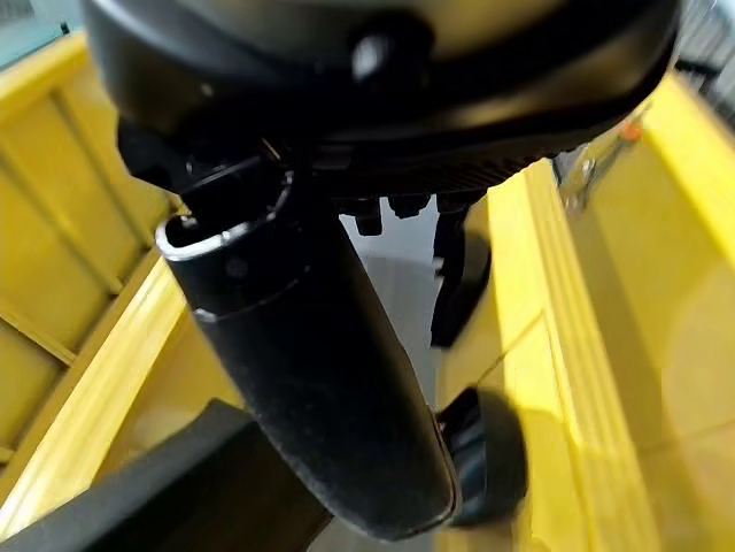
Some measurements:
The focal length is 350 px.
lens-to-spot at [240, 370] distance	71 millimetres
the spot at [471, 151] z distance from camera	61 millimetres
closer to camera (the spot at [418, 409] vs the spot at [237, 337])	the spot at [237, 337]
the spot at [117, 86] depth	51 millimetres
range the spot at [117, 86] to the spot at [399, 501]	103 millimetres
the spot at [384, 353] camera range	77 millimetres
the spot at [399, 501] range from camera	89 millimetres
